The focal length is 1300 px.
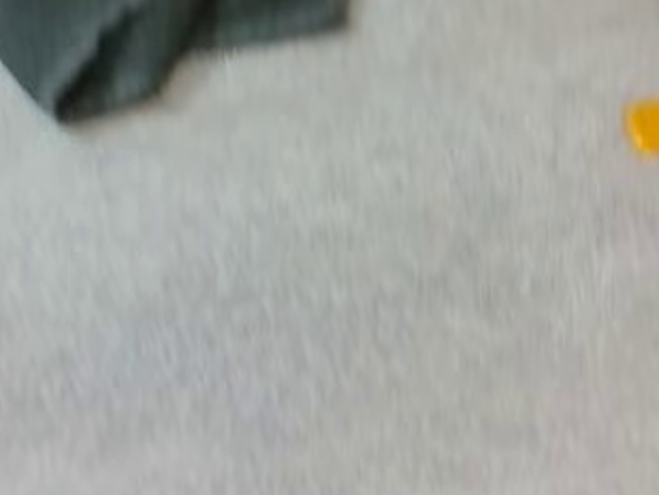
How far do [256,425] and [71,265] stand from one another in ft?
0.364

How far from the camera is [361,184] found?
0.494 m

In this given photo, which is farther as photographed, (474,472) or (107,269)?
(107,269)

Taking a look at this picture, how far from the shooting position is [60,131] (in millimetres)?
545

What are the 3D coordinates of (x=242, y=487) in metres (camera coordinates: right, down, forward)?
(-0.028, 0.076, 0.408)

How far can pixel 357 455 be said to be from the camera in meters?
0.410

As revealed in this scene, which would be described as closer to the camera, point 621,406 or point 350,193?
point 621,406

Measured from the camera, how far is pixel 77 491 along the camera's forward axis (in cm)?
41.7

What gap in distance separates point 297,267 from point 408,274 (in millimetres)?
41

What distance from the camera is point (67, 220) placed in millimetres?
506

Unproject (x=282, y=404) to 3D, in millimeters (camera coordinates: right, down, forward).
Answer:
(-15, 52, 429)

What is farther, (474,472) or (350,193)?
(350,193)

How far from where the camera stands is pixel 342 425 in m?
0.419

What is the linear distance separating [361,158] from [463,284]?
0.259 ft

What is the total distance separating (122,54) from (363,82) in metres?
0.105

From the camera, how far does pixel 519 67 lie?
20.74 inches

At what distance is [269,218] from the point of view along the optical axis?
0.489m

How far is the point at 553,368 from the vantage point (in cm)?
42.2

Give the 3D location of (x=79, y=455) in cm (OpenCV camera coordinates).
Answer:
(-8.2, 6.9, 42.7)

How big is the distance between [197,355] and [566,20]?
21.6 cm

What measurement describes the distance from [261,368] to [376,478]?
0.061m
